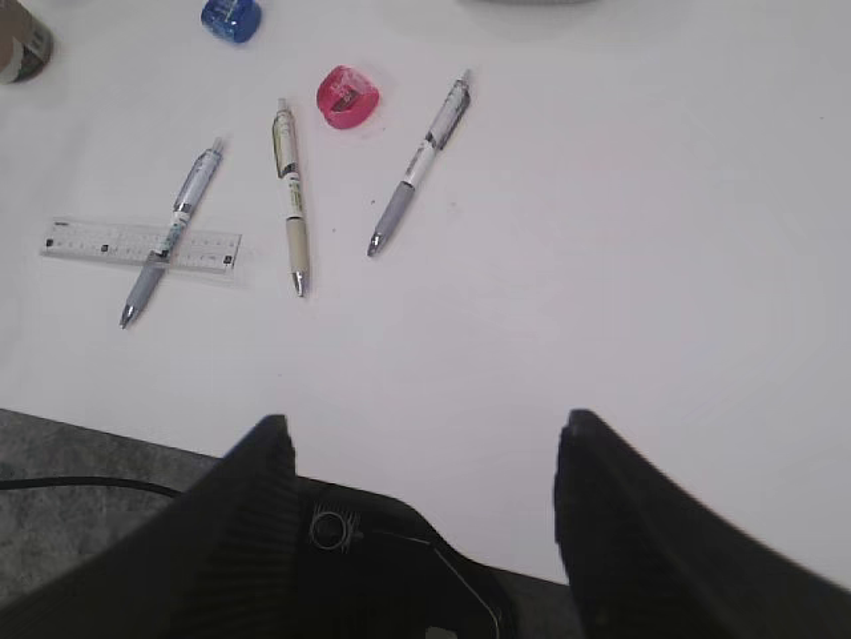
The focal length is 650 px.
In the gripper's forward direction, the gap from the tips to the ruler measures 318 mm.
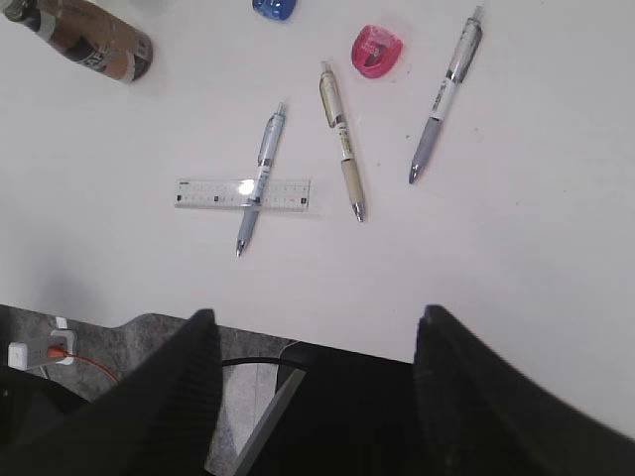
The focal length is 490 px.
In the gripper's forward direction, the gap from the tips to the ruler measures 310 mm.
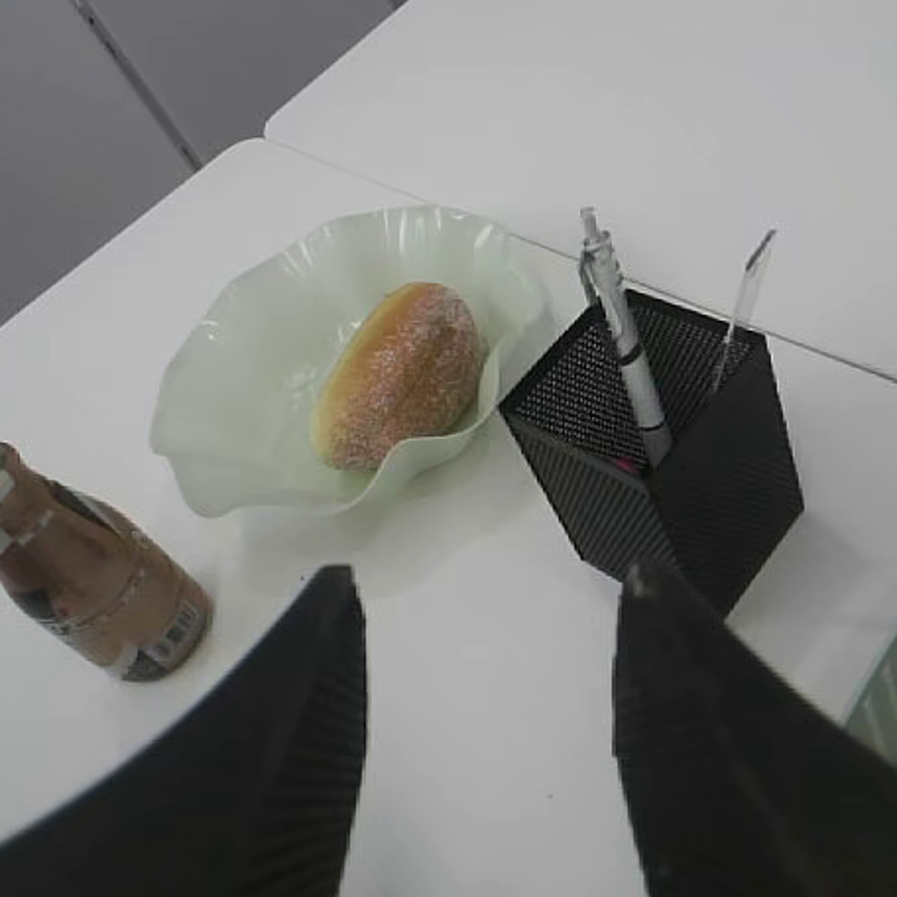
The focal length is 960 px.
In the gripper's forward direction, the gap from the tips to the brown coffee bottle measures 252 mm.
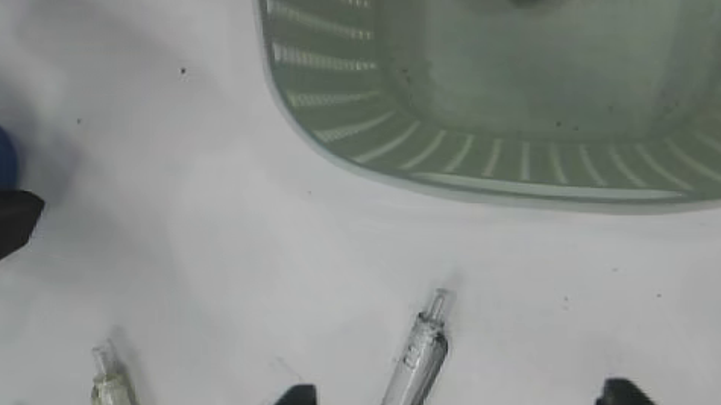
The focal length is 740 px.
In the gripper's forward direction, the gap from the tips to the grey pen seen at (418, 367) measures 136 mm.
